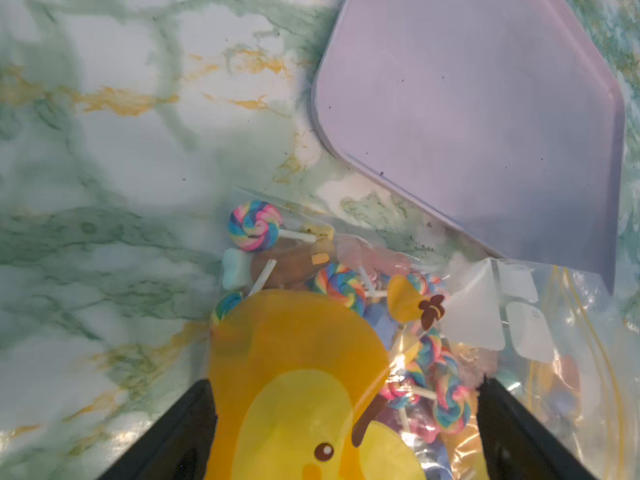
| the candies from fingertips, gripper axes | Left: 0.043 m; up: 0.012 m; forward: 0.077 m |
| the empty lilac tray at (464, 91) distance along gripper axis | 0.212 m |
| lateral correction for the empty lilac tray | Right: 0.099 m |
